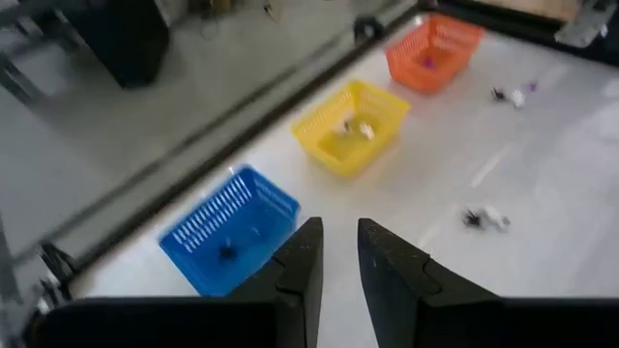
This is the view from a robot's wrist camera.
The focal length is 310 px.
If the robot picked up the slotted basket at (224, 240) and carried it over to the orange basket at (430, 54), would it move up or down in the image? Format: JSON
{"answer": "up"}
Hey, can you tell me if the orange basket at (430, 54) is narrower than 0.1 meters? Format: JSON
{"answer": false}
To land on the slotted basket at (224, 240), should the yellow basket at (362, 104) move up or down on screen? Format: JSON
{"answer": "down"}
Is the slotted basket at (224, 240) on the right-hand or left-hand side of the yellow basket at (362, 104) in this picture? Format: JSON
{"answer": "left"}
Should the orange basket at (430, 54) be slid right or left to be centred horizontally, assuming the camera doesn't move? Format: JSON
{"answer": "left"}
